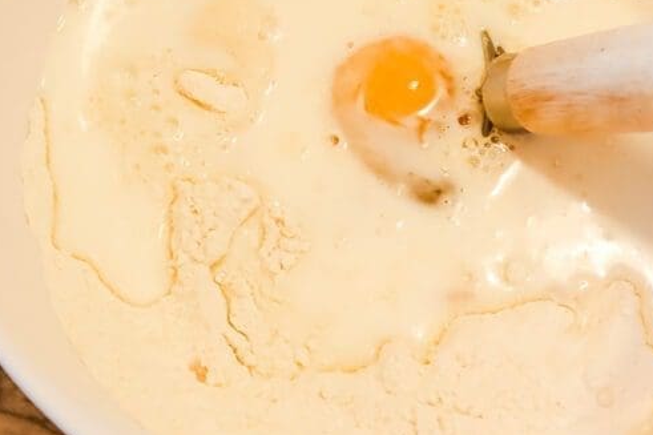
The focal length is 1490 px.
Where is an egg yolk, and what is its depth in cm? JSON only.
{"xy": [394, 79], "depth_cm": 45.0}
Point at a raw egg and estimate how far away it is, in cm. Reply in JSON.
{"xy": [396, 111], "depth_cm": 44.5}
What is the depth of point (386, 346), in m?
0.419
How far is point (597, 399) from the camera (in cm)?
40.9
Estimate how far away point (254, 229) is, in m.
0.436
